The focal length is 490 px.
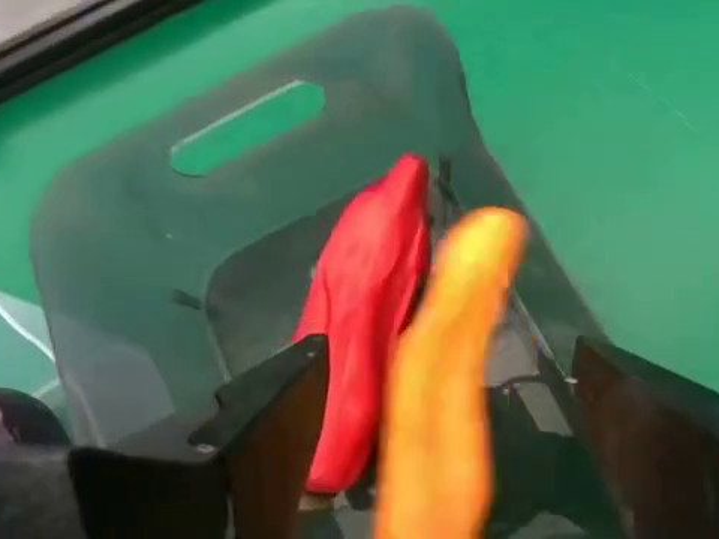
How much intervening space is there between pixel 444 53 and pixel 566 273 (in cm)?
12.1

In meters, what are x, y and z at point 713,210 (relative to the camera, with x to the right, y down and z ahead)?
(0.141, -0.024, 0.183)

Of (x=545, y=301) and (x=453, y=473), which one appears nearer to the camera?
(x=453, y=473)

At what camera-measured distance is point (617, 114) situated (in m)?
0.20

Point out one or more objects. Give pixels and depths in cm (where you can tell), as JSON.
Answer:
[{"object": "clear grey basket", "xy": [117, 256]}, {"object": "red pepper", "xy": [366, 324], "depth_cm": 14.6}, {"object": "orange carrot", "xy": [448, 373], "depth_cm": 13.2}]

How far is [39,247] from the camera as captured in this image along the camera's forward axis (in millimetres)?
244

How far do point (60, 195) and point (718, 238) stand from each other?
0.30 m

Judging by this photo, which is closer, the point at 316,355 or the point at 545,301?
the point at 316,355

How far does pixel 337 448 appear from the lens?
13.7 centimetres

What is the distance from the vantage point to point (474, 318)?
0.449ft

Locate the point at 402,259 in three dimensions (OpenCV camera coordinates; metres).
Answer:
(0.014, -0.003, 0.153)

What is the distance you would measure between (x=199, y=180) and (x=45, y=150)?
93 millimetres

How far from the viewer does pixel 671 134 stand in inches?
7.71

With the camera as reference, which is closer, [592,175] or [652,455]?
[652,455]

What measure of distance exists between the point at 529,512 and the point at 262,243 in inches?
6.01

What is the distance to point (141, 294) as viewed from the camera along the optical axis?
0.23 m

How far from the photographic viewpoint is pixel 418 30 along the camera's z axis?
23.7 cm

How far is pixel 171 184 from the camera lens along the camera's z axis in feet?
0.79
